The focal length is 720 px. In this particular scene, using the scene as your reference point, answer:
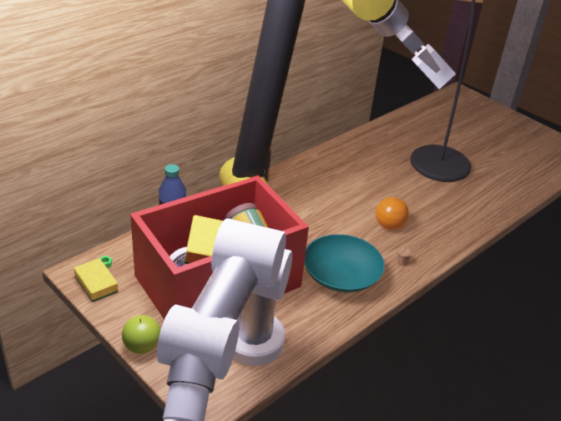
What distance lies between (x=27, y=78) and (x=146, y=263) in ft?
1.86

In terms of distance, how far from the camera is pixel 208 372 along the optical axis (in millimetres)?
1053

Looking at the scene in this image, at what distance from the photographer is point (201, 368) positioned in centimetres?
104.8

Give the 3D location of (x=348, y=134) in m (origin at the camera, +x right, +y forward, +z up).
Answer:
(0.198, 2.075, 0.222)

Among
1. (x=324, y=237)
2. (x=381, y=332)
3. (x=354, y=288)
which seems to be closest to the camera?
(x=354, y=288)

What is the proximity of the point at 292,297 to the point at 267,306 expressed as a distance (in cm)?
21.8

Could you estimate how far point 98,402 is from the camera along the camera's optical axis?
2157 millimetres

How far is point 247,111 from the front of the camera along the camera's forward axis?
1552 millimetres

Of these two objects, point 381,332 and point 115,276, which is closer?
point 115,276

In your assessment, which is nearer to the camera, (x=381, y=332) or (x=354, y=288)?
(x=354, y=288)

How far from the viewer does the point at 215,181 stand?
2.33 meters

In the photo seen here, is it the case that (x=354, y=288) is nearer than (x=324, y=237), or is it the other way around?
(x=354, y=288)

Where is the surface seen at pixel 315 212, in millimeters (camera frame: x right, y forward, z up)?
(88, 1771, -5)

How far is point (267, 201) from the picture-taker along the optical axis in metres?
1.55

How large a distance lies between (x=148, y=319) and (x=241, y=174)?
0.42 metres

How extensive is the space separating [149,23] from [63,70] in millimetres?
257

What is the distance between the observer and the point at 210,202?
5.025 ft

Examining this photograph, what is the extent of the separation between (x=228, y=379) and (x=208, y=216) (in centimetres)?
37.0

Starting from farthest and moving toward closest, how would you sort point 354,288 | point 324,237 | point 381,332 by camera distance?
point 381,332 > point 324,237 > point 354,288

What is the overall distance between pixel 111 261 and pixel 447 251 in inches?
30.55

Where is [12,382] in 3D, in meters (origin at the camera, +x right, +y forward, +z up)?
(-0.799, 2.153, -0.514)

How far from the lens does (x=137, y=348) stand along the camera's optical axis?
1.35 meters

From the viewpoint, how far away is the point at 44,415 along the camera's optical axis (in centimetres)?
210.8
